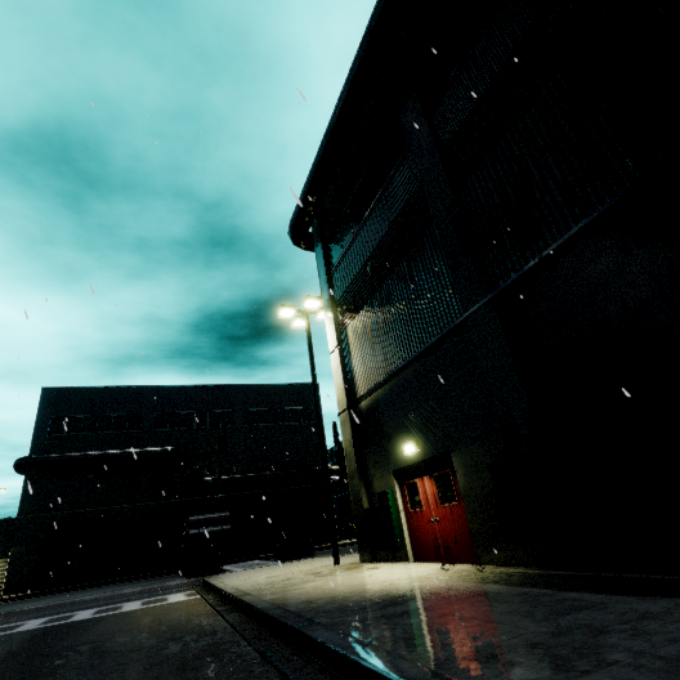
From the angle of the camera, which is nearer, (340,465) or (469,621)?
(469,621)

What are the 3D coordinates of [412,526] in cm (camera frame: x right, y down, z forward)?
(199, 511, 1186)

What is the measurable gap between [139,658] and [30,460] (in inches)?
1284

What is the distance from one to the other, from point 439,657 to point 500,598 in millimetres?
2451

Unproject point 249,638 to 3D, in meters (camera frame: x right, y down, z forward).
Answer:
(-1.41, 4.54, 6.59)

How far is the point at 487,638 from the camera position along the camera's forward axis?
415 centimetres

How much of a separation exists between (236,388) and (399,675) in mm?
38869

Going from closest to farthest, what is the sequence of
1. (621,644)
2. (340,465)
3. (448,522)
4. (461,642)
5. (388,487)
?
(621,644) < (461,642) < (448,522) < (388,487) < (340,465)

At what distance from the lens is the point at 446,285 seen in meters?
10.4

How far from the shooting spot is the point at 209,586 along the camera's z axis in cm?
1508

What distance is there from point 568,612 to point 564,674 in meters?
1.84

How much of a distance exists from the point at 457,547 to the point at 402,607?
453 centimetres

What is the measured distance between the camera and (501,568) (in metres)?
8.38

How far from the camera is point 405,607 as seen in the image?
6.09 m

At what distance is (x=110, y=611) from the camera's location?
13.6 metres

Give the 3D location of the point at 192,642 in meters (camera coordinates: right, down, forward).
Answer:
(-2.51, 5.08, 7.26)

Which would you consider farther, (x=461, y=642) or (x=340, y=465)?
(x=340, y=465)

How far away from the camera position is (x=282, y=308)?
17623 millimetres

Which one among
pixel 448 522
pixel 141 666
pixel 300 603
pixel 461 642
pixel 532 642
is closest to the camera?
pixel 532 642

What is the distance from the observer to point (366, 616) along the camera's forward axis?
5.87 meters

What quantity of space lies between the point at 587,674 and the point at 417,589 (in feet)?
15.9

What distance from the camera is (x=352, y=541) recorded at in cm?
3458

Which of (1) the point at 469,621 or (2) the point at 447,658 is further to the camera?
(1) the point at 469,621
